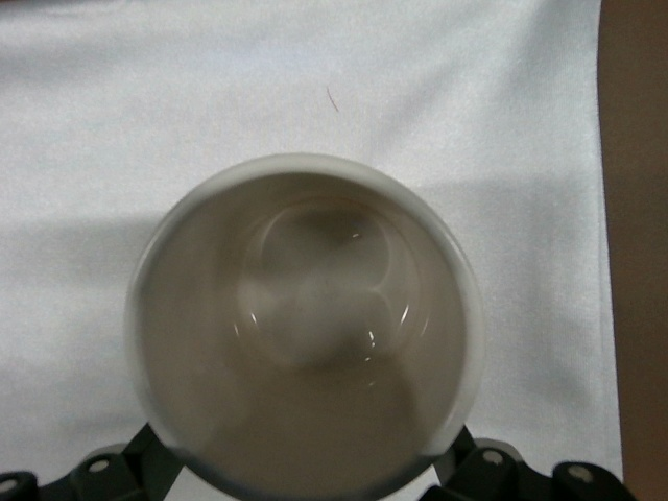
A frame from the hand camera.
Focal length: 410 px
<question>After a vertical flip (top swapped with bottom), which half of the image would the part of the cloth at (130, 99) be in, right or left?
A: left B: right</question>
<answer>A</answer>
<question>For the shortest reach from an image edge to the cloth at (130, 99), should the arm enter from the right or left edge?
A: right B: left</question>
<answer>B</answer>
